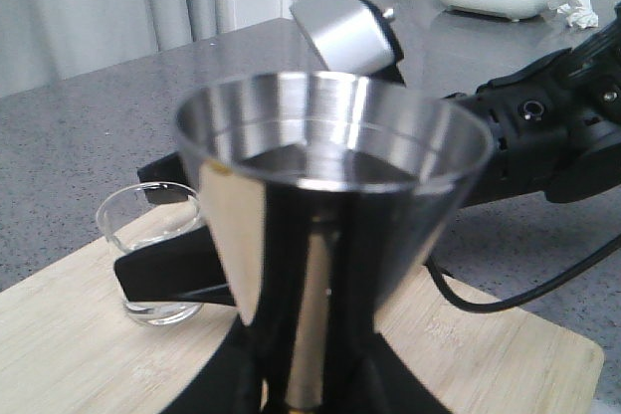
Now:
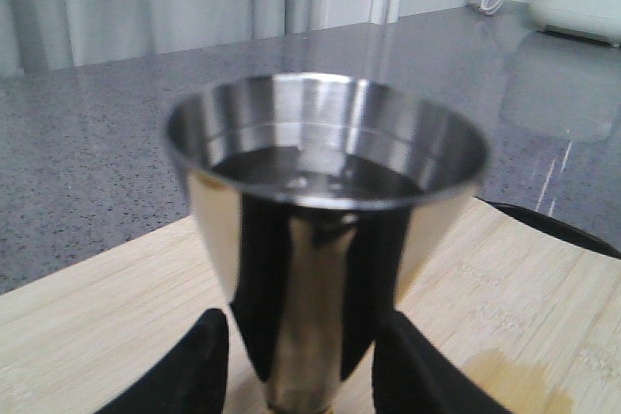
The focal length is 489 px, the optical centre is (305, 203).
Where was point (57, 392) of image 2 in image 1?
out of view
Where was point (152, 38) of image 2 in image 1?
[53, 64]
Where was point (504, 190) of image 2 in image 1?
hidden
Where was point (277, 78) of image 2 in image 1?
moved
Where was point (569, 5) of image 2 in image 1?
out of view
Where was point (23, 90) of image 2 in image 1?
out of view
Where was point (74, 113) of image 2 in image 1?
out of view
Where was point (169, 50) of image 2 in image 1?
[73, 73]
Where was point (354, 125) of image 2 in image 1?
moved
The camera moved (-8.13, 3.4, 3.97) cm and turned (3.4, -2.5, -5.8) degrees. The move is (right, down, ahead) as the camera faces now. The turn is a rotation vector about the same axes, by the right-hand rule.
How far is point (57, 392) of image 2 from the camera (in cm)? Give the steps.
Match in image 1: out of view, so can't triangulate
Depth by eye ≈ 15.8 cm
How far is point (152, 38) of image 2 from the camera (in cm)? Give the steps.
Match in image 1: (53, 64)
Lens distortion: small
With the camera's turn undone = (53, 64) rotated by (-3.4, 2.5, 5.8) degrees = (96, 75)
Disparity in x = 96 − 152 = -56 px
Pixels from centre = 96 − 305 = -209 px
Depth = (focal length × move right − pixels from centre × move ahead) ÷ disparity = (489 × (-8.13) − (-209) × 3.97) ÷ (-56) = (-3975.57 − (-829.73)) ÷ (-56) = -3145.84 ÷ (-56) = 56.2 cm
